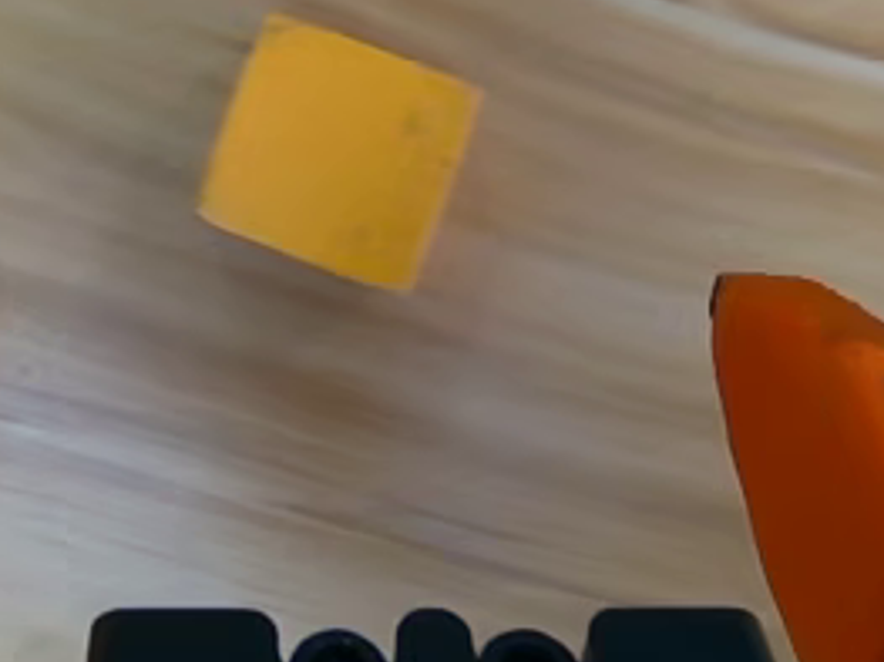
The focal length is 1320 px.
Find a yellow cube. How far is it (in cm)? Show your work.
Position in the image: (344, 136)
Opposite edges: (227, 111), (446, 195)
Size in pixels = sqrt((446 - 227)**2 + (195 - 111)**2) = 235 px
True size ~ 4.1 cm
Distance from the camera = focal length * true size / size in pixels = 1320 * 4.1 / 235 = 23.0 cm
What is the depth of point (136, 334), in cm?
26.9
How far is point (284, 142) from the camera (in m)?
0.228
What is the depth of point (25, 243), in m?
0.268
